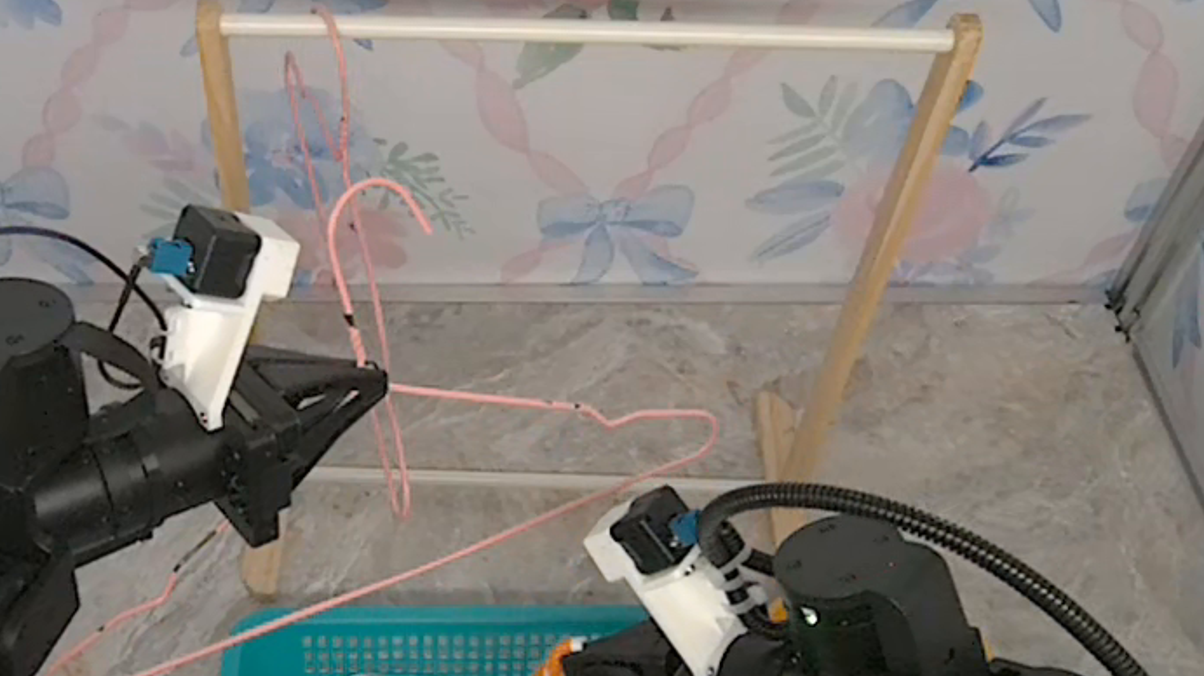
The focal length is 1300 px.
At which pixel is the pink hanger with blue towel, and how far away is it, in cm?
(317, 145), 114.3 cm
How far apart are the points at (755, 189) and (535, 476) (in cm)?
34.0
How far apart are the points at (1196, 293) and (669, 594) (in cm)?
82.2
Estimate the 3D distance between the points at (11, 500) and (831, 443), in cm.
79.8
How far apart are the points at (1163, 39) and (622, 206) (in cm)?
45.7
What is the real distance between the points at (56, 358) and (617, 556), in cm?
28.3
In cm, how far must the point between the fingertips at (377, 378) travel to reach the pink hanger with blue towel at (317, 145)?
53.8
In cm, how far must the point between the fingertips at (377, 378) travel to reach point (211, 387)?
11.0
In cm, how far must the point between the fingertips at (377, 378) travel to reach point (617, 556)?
14.9
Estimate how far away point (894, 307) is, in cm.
123.9
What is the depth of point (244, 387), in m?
0.589
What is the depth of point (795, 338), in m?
1.198
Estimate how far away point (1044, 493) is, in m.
1.093
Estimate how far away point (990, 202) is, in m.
1.194
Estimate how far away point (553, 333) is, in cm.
121.1
